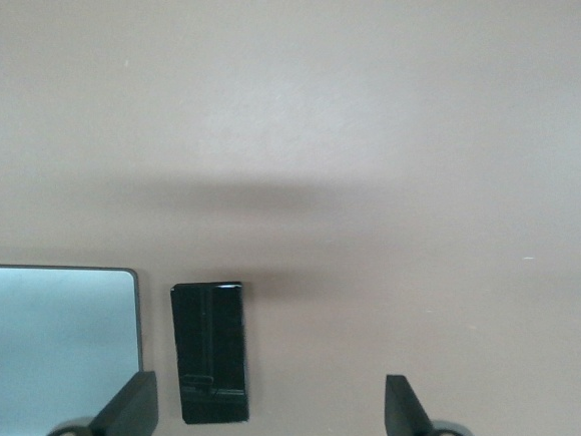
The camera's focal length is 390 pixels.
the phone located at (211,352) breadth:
7.1 cm
